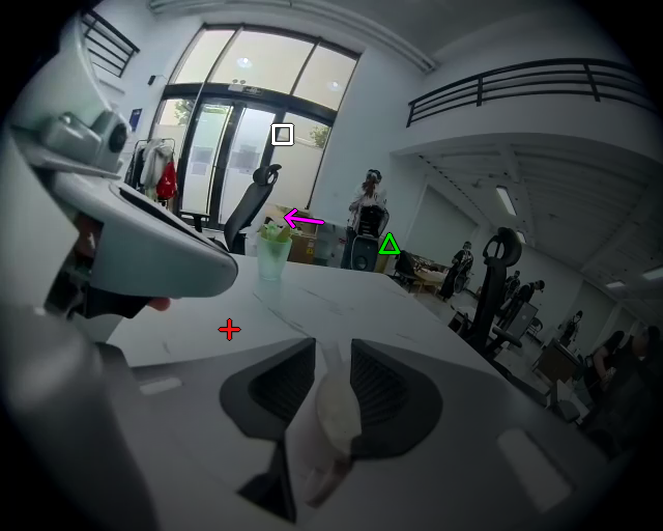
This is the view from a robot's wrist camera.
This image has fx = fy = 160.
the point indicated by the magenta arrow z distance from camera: 2.32 m
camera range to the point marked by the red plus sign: 0.21 m
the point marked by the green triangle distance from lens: 3.24 m
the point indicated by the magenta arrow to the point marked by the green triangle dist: 2.15 m
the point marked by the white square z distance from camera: 2.23 m
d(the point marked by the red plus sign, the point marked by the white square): 3.21 m
